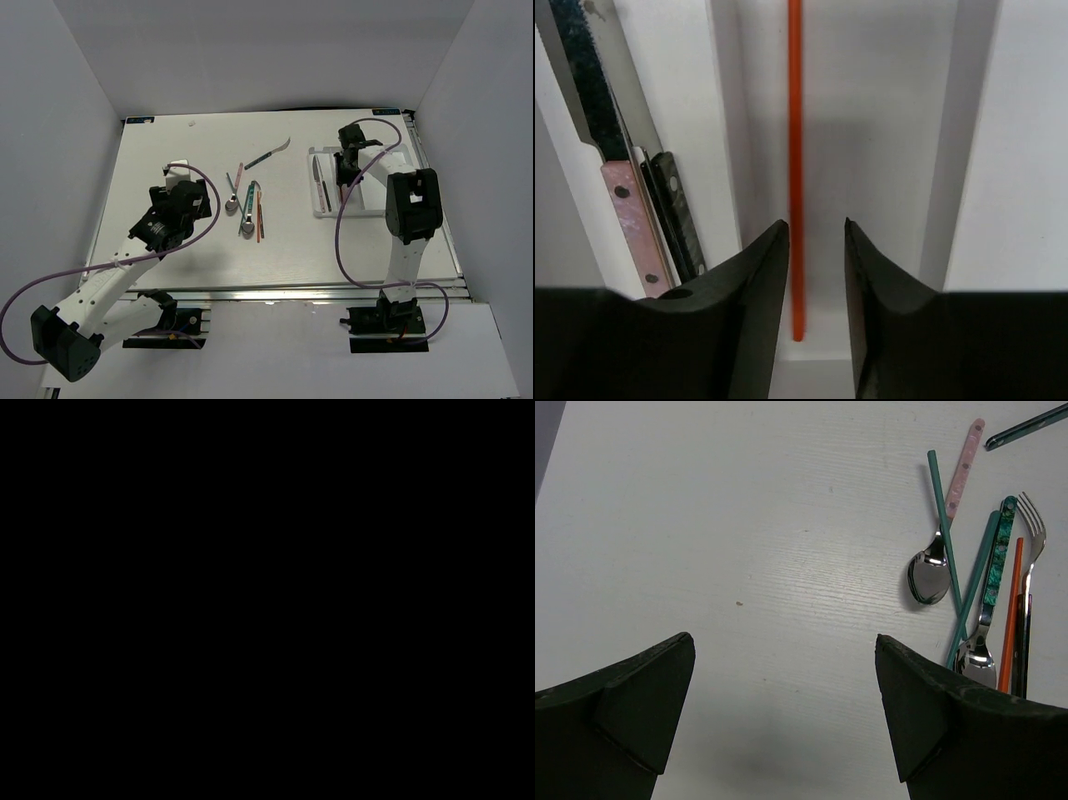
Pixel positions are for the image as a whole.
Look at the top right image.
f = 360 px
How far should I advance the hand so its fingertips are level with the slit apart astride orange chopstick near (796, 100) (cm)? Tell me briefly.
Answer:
About 3.3 centimetres along the axis.
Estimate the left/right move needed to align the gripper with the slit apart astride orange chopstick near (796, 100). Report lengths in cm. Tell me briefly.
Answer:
It's 0.7 centimetres to the left.
